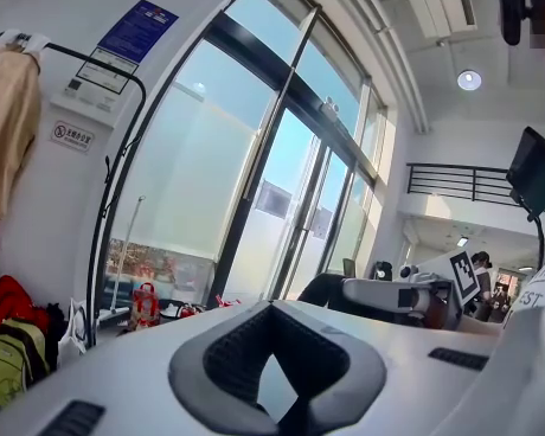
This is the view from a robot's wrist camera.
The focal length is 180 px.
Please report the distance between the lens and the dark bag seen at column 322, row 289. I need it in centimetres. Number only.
19.6
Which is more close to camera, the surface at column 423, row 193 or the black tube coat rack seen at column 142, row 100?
black tube coat rack seen at column 142, row 100
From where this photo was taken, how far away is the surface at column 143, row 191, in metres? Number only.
1.173
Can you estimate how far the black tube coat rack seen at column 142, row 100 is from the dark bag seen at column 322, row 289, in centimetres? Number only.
103.3
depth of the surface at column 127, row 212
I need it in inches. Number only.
44.0
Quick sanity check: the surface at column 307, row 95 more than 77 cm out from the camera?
yes
